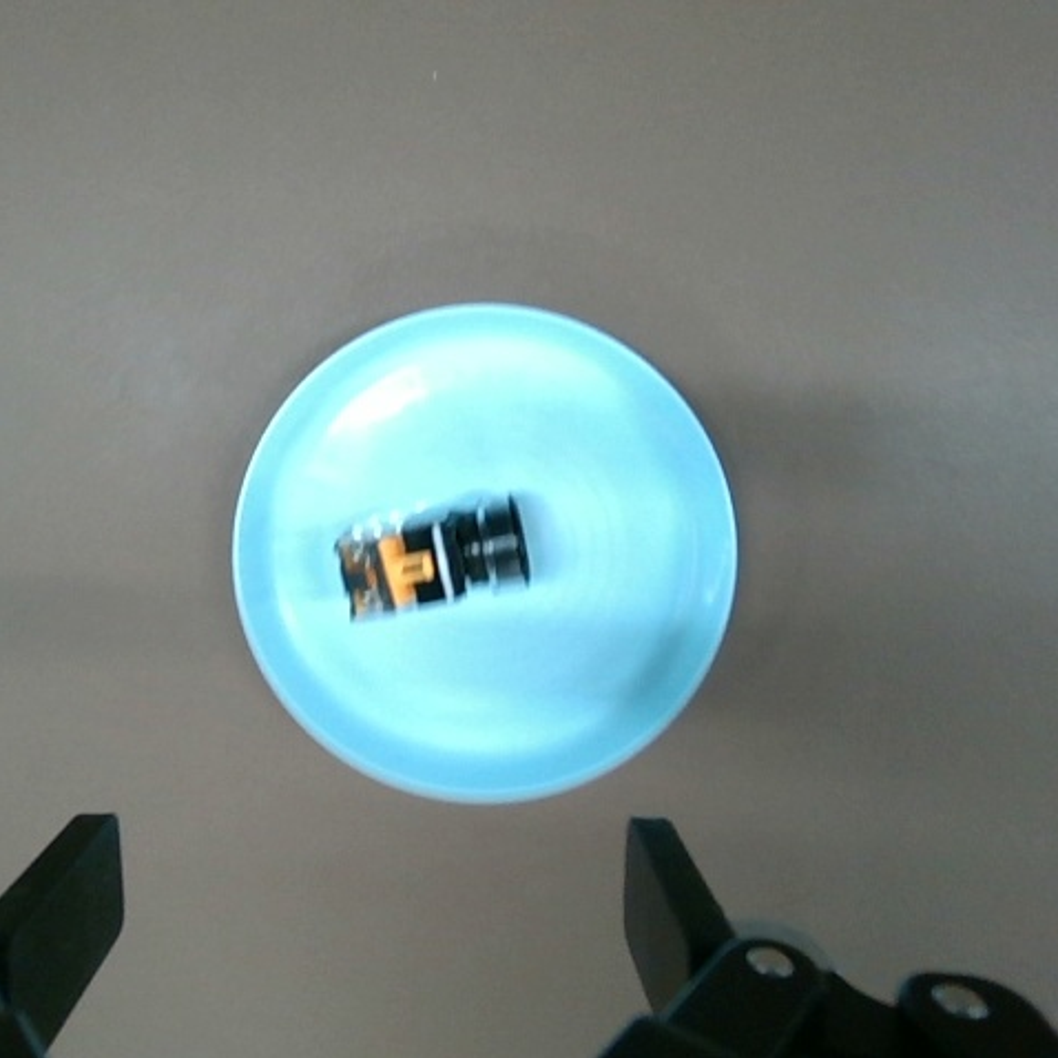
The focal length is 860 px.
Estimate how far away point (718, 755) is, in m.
0.34
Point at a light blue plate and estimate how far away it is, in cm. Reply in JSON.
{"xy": [512, 696], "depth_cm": 33.7}
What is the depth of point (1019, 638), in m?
0.33
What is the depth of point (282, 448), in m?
0.32
